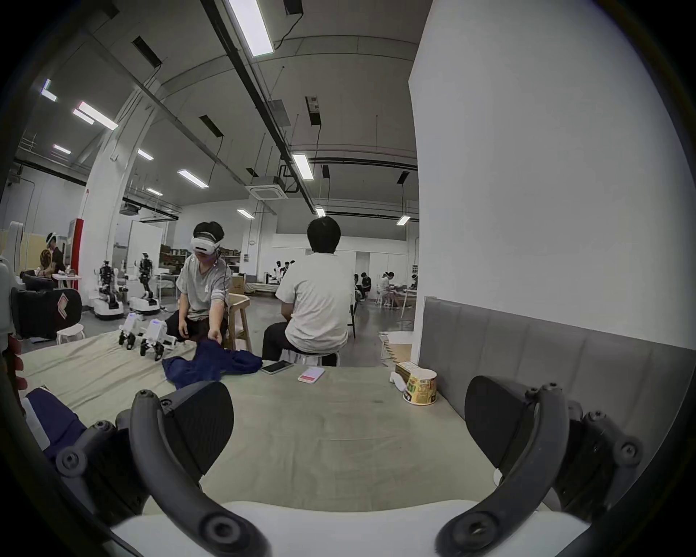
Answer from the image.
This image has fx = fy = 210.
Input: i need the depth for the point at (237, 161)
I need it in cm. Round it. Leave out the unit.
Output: 646
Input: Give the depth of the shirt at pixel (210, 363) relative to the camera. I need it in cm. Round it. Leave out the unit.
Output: 70
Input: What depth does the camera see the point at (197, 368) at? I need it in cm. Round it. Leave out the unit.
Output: 63
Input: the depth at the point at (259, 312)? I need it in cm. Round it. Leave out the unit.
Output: 484
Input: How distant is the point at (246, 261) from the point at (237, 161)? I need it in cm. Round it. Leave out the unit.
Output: 431
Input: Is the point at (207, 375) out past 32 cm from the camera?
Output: yep
